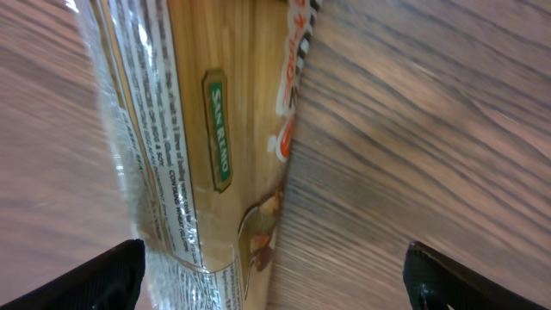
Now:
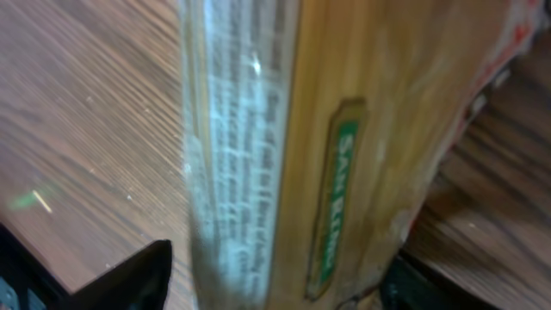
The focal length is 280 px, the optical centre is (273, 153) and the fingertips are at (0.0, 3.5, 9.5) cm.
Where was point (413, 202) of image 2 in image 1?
[276, 128]
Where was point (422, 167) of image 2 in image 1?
[271, 102]
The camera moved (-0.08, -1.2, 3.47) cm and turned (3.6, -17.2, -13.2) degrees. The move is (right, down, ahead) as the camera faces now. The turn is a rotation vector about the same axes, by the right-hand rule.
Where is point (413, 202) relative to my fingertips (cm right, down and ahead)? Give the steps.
Same point in image 1: (276, 128)
Lens distortion: small
Corrected for the turn = (276, 128) rotated by (-3.6, 17.2, 13.2) degrees = (366, 156)
Disparity in x = 366 - 413 = -47 px
Pixels from centre = 366 - 273 = 93 px
Depth = (focal length * move right - pixels from centre * move ahead) / disparity = (280 * (-0.08) - 93 * 3.47) / (-47) = (-22.4 - 322.71) / (-47) = -345.11 / (-47) = 7.3 cm
Right of the camera = (x - centre x) * depth / focal length = (413 - 273) * 7.3 / 280 = 3.6 cm
Down from the camera = (y - centre y) * depth / focal length = (202 - 153) * 7.3 / 280 = 1.3 cm
From the fingertips = (right, down, depth) - fingertips = (3.6, 1.3, 7.3) - (0.0, 3.5, 9.5) = (3.6, -2.2, -2.2) cm
Between the fingers? no
